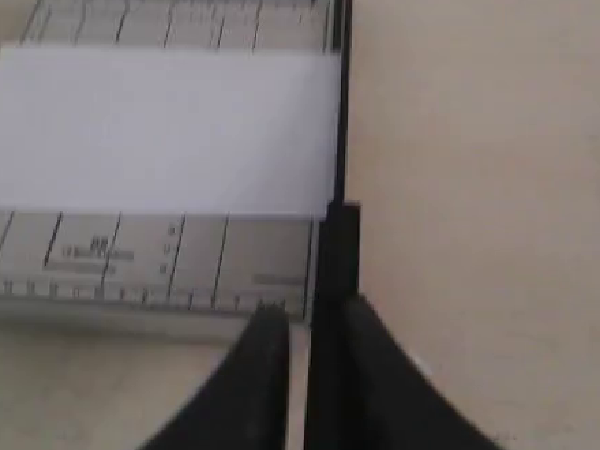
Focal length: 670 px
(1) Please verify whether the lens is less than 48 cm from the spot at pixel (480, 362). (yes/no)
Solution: Yes.
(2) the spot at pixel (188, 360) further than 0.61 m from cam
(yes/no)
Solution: No.
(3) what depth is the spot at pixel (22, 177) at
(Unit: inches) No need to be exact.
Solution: It's roughly 13 in from the lens.
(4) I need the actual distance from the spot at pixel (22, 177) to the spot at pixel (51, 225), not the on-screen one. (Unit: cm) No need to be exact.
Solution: 3 cm
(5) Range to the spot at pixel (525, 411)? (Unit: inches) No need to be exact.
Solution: Estimated at 12 in.
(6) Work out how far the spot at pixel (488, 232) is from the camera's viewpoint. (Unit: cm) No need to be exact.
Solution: 35 cm.
